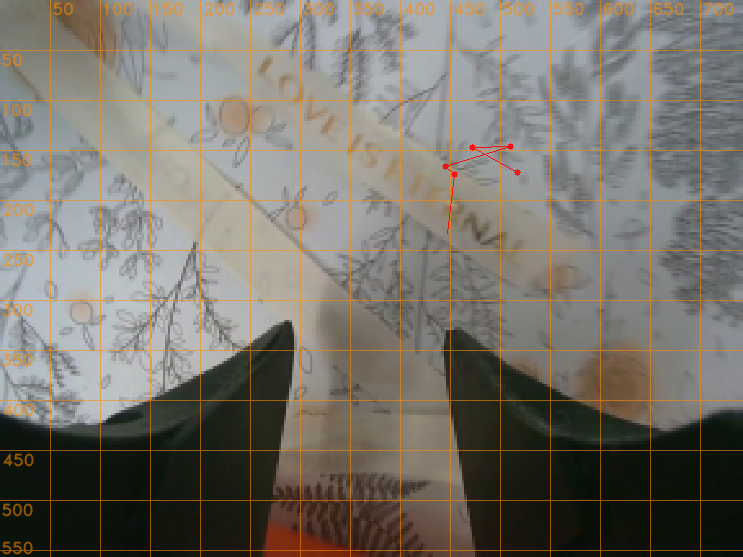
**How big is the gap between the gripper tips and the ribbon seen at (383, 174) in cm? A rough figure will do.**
about 6 centimetres

